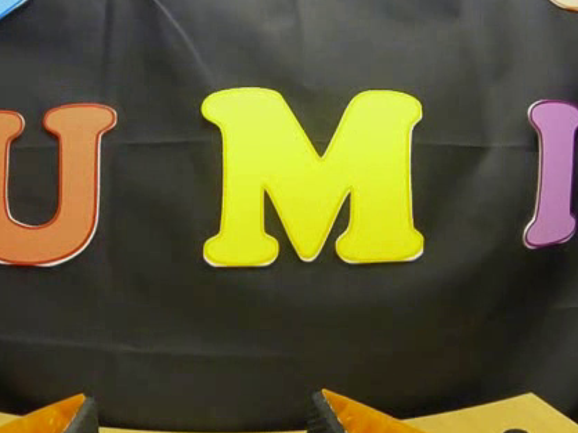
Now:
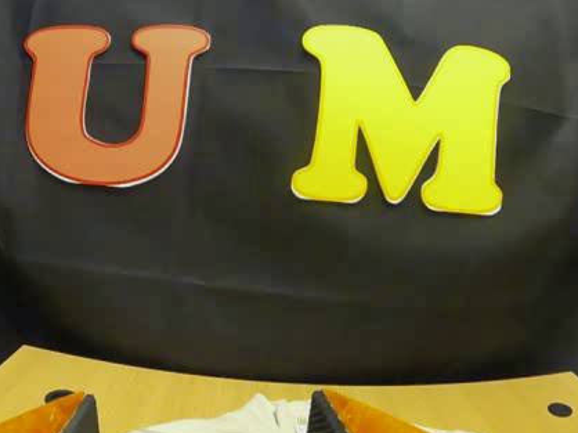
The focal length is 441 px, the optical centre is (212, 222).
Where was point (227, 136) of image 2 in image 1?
[141, 210]
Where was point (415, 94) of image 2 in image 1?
[320, 150]
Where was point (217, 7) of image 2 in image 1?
[122, 79]
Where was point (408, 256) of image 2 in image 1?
[331, 308]
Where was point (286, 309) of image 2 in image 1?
[217, 368]
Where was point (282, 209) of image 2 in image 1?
[201, 276]
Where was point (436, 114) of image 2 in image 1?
[344, 167]
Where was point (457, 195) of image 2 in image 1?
[373, 246]
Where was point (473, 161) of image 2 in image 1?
[388, 209]
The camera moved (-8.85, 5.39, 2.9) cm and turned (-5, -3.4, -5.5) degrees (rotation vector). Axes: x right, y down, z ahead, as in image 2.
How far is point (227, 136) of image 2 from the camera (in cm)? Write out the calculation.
Same point in image 1: (141, 210)
Lens distortion: too large to triangulate
Depth by eye ≈ 63.1 cm
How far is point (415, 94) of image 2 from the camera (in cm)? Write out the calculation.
Same point in image 1: (320, 150)
Lens distortion: too large to triangulate
Depth by eye ≈ 57.7 cm
